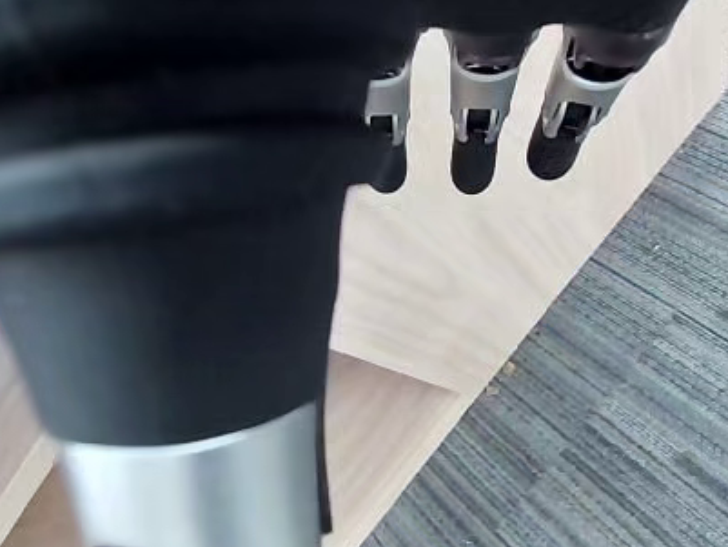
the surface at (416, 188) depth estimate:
34 cm
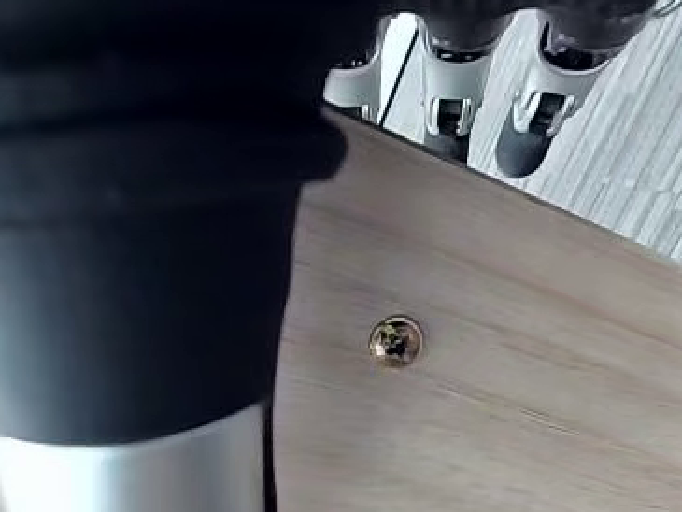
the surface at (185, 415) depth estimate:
6 cm
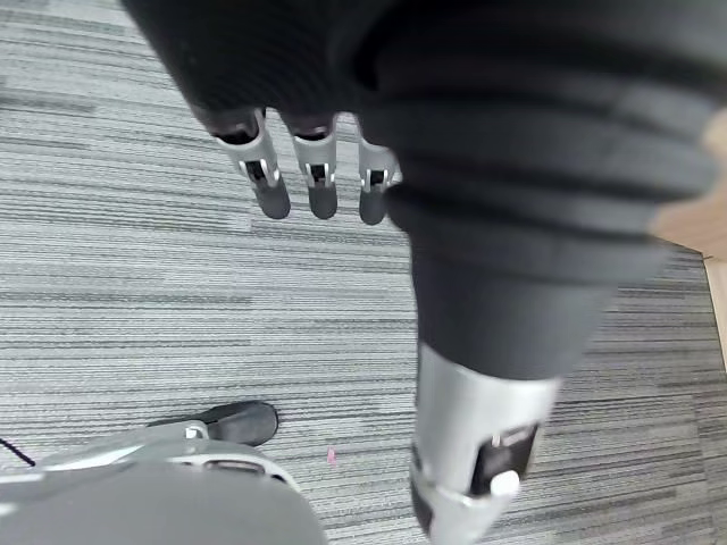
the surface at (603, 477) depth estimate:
69 cm
